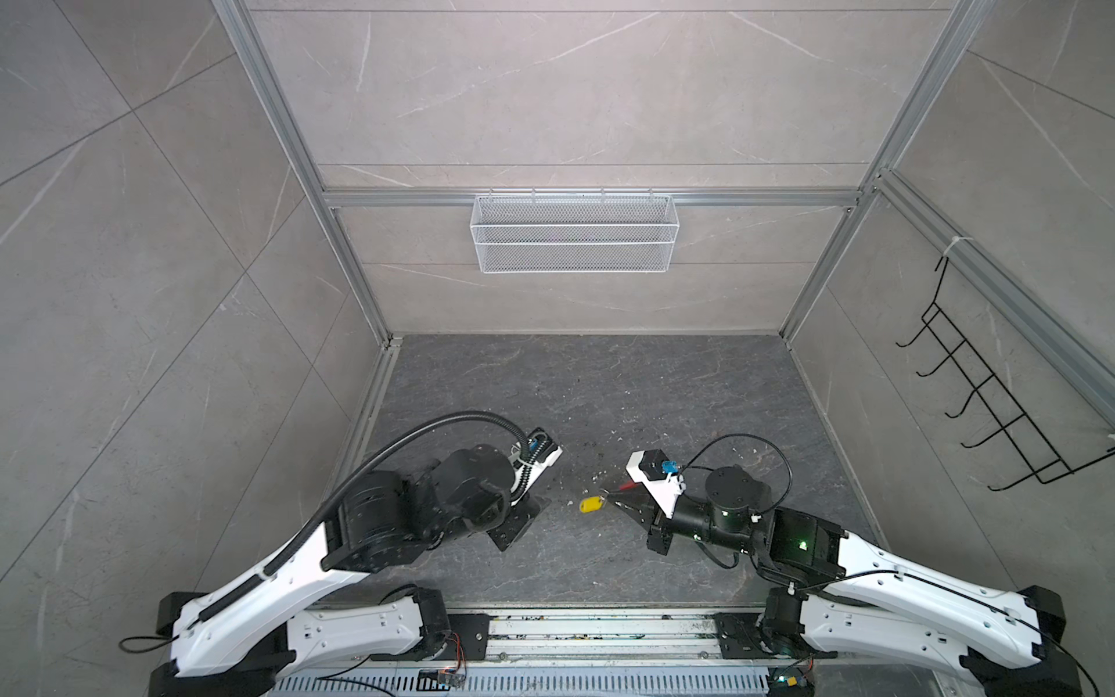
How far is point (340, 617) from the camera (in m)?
0.548
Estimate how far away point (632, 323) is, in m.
1.246
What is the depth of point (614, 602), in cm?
79.7
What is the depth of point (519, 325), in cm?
124.8
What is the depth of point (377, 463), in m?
0.387
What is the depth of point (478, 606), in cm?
80.1
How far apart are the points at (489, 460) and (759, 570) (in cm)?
34.7
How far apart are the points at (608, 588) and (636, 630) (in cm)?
8.3
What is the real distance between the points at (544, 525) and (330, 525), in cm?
55.3
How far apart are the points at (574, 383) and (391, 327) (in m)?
0.576
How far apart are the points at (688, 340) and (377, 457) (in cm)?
99.7
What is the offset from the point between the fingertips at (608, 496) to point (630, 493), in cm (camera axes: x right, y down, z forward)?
2.8, -1.4, -3.3
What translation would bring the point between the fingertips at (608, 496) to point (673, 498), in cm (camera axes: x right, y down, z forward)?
8.2, -1.7, -6.5
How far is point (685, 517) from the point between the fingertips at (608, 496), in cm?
12.5
